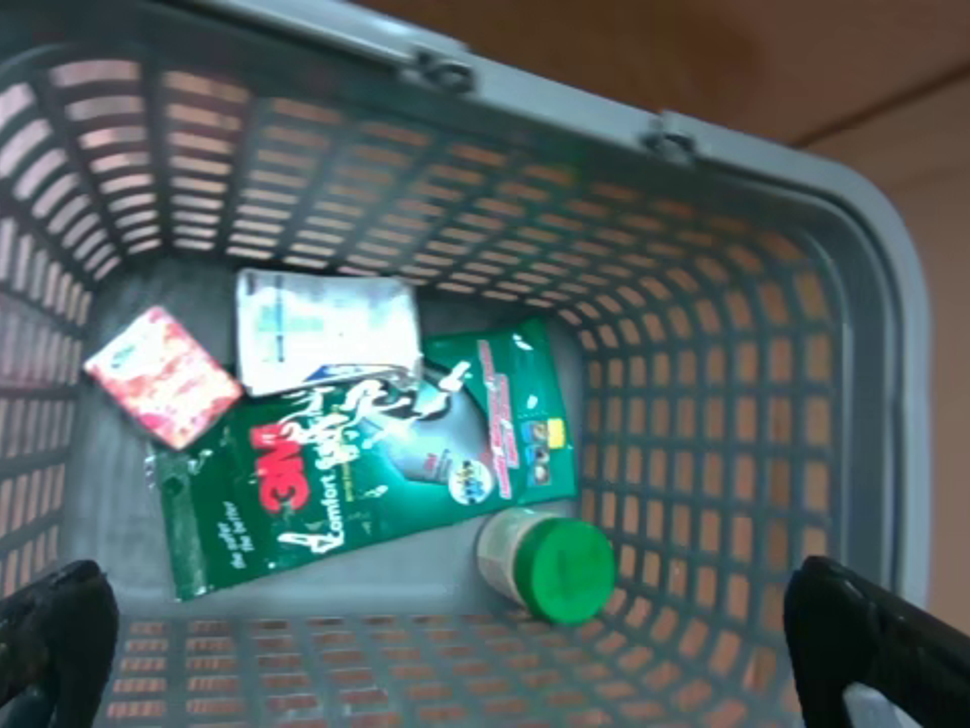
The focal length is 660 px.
Using camera axes x right, y down, z forward, what displacement in centimetres would take the gripper's fingertips to the long green packet?
Answer:
(-8.1, 3.5, 34.7)
Measured from the gripper fingertips, where does the round green lid sit? Use centimetres and the camera axes x right, y down, z forward, and give x, y, z.
Answer:
(6.9, 10.1, 32.5)
